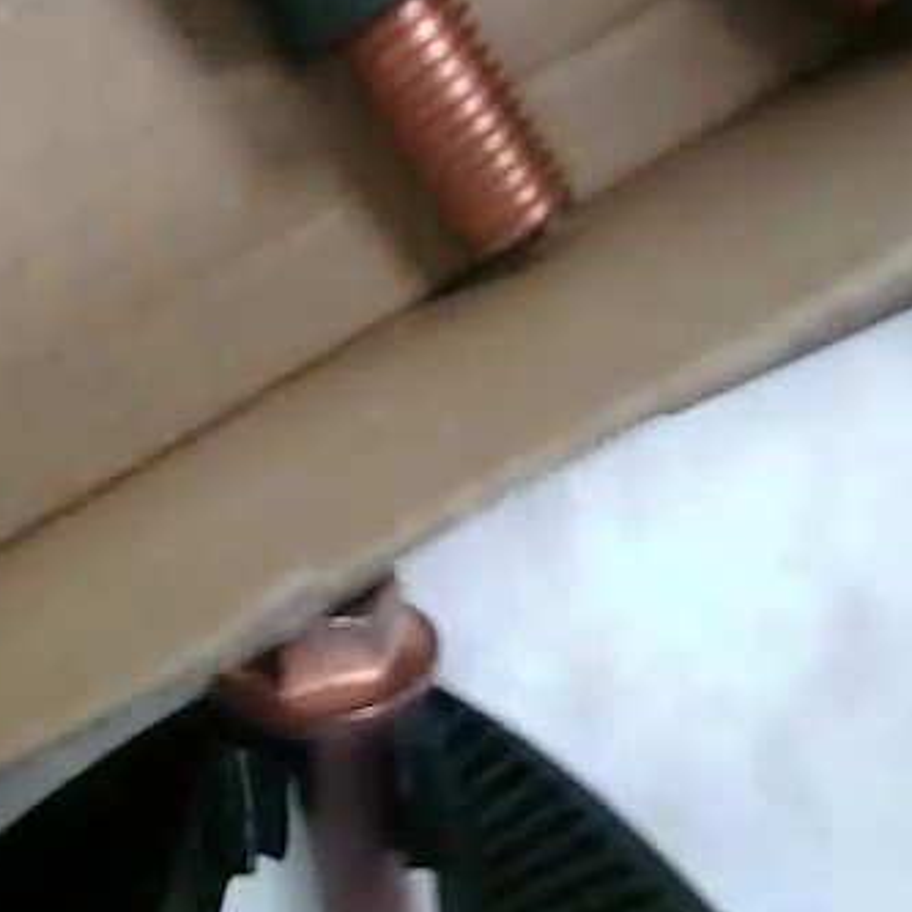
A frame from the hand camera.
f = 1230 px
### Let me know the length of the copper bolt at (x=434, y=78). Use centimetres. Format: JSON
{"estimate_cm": 2.1}

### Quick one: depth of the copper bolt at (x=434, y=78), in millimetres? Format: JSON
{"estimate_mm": 97}

